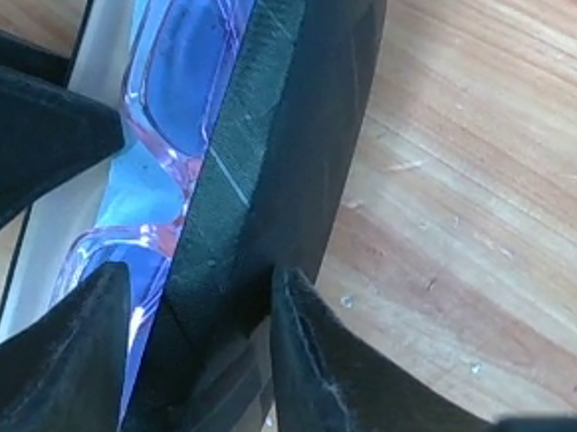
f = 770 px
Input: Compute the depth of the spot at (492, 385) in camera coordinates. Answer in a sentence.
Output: Seen from the camera, the spot at (492, 385) lies at a depth of 8.6in.
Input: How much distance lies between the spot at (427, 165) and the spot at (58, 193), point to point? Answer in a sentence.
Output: The distance from the spot at (427, 165) to the spot at (58, 193) is 3.9in.
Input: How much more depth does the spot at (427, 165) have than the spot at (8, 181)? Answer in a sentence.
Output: Seen from the camera, the spot at (427, 165) lies further off than the spot at (8, 181) by about 1.5in.
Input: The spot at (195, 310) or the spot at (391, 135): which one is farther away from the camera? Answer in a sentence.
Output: Checking the spot at (195, 310) against the spot at (391, 135), the farther from the camera turns out to be the spot at (391, 135).
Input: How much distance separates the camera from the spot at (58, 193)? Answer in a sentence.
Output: The spot at (58, 193) has a depth from the camera of 7.7in.
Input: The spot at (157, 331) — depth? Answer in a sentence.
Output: The picture puts the spot at (157, 331) at a depth of 5.5in.
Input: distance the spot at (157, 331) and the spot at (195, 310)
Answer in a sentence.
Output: Measured point to point, the spot at (157, 331) and the spot at (195, 310) are 0.3in apart.
